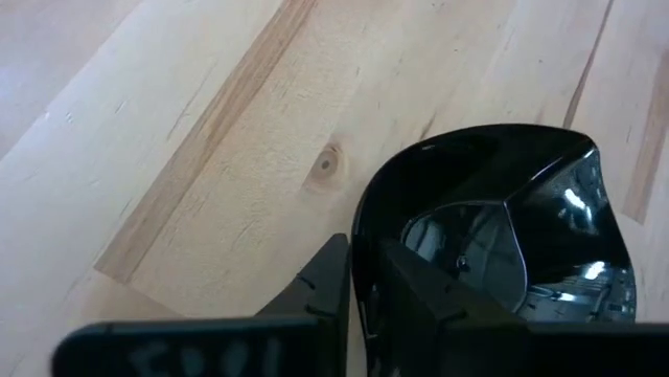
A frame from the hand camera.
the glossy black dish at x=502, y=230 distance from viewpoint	11.1 centimeters
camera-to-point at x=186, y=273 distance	10.7 centimeters
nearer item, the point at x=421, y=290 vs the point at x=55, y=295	the point at x=421, y=290
